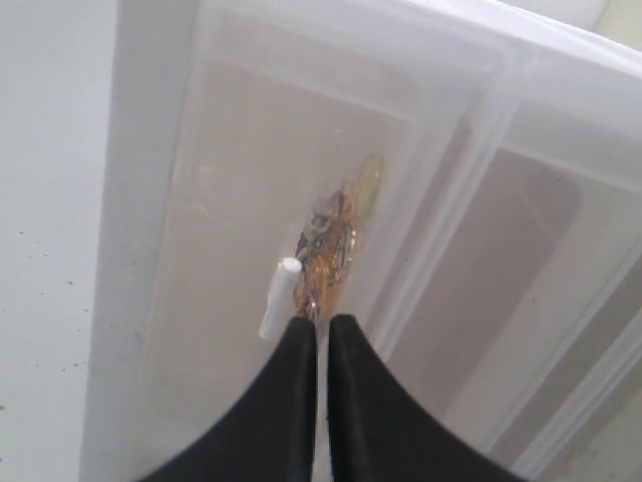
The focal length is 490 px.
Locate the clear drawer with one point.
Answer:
(226, 192)

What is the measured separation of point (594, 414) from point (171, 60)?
201mm

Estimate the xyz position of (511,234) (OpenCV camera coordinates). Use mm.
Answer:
(64, 4, 167)

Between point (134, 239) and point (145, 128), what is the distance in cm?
3.6

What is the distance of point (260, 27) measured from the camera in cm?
12.9

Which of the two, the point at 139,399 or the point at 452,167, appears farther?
the point at 139,399

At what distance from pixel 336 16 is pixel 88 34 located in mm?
310

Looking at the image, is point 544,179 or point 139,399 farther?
point 139,399

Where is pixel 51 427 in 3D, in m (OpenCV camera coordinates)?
(-0.303, 0.233, 0.565)

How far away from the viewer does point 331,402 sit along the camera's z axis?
0.088 meters

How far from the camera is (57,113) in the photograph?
0.400 metres

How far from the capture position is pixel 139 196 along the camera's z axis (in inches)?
5.71

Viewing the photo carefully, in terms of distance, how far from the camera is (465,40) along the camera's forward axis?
13.3cm

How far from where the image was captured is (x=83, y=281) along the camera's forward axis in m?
0.474

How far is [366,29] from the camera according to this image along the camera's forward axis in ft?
0.432

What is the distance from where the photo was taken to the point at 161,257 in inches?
6.17

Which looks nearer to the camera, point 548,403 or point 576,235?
point 576,235

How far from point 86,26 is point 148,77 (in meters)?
0.291
